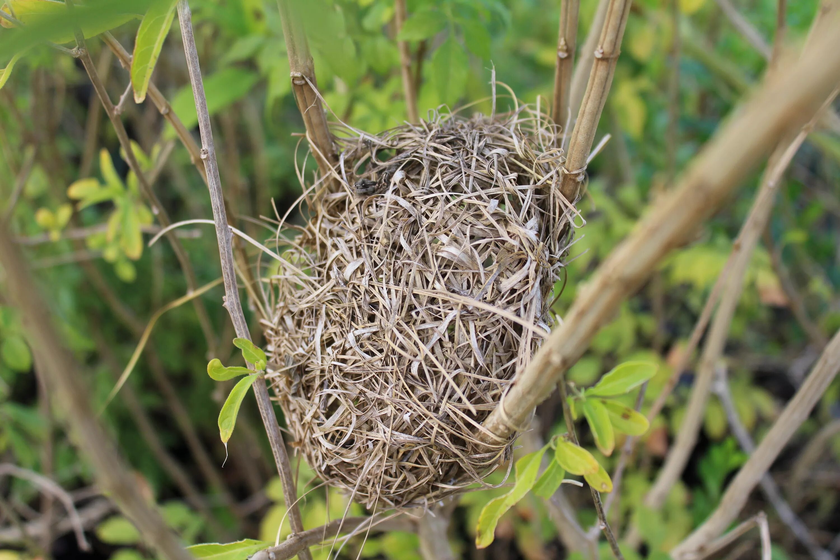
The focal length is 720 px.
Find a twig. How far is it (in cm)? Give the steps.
Location: (145, 184)
Edge pixels: (67, 2), (216, 342)
Size in pixels = sqrt((216 - 67)^2 + (342 - 2)^2) = 371 px
Actual size: about 14.2 cm
Distance from the camera = focal length * actual size / size in pixels = 720 * 14.2 / 371 = 27.6 cm
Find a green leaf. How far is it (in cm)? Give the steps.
Location: (509, 498)
Edge pixels: (475, 546), (545, 446)
Size in pixels = sqrt((545 - 475)^2 + (546 - 446)^2) = 122 px
Actual size: about 3.6 cm
Distance from the camera = focal length * actual size / size in pixels = 720 * 3.6 / 122 = 21.2 cm
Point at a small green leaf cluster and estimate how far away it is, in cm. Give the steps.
Location: (123, 212)
Edge pixels: (106, 150), (123, 279)
Size in pixels = sqrt((123 - 106)^2 + (279 - 150)^2) = 130 px
Actual size: about 6.3 cm
Distance from the camera = focal length * actual size / size in pixels = 720 * 6.3 / 130 = 34.9 cm
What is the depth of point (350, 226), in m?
0.237
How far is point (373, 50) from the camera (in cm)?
33.1
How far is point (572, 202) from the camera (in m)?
0.231
